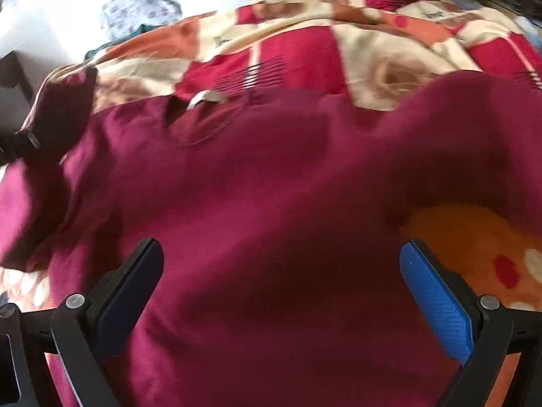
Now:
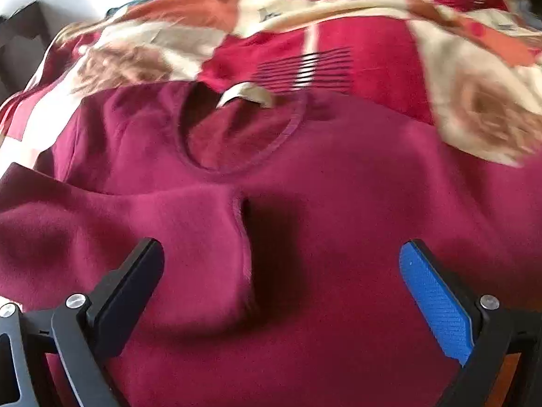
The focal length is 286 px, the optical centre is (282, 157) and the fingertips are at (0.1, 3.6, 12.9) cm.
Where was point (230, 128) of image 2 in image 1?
[197, 119]
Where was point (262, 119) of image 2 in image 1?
[218, 110]
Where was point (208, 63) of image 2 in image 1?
[178, 85]
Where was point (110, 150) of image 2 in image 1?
[115, 149]
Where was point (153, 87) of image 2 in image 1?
[140, 102]
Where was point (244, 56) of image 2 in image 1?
[205, 75]
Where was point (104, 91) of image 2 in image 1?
[104, 109]
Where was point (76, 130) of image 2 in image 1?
[86, 140]
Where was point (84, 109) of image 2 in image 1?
[92, 123]
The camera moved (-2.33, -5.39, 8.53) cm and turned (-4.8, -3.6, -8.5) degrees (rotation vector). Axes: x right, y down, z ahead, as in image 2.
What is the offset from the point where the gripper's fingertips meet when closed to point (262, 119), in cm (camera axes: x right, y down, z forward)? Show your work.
Match in image 1: (218, 110)
Lens distortion: small
Without the rotation = (218, 110) rotated by (4.8, 3.6, 8.5) degrees = (245, 78)
Shift in y = 78 − 119 = -41 px
Pixels from centre = 78 − 157 = -79 px
Depth = (focal length × move down − pixels from centre × move ahead) ÷ shift = (286 × (-5.39) − (-79) × 8.53) ÷ (-41) = (-1541.54 − (-673.87)) ÷ (-41) = -867.67 ÷ (-41) = 21.2 cm
Right of the camera = (x − centre x) × depth ÷ focal length = (262 − 282) × 21.2 ÷ 286 = -1.5 cm
Down from the camera = (y − centre y) × depth ÷ focal length = (119 − 157) × 21.2 ÷ 286 = -2.8 cm
Offset = (right, down, depth) − fingertips = (-1.5, -2.8, 21.2) − (0.1, 3.6, 12.9) = (-1.6, -6.4, 8.3) cm
Is that point where the fingertips would close? no
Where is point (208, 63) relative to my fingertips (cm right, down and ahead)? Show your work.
Match in image 1: (178, 85)
Lens distortion: too large to triangulate
Depth ≈ 32.2 cm
Right of the camera ≈ -8.9 cm
Down from the camera ≈ -11.2 cm
Offset = (right, down, depth) − fingertips = (-8.9, -11.2, 32.2) − (0.1, 3.6, 12.9) = (-9.0, -14.8, 19.3) cm
Is that point where the fingertips would close? no
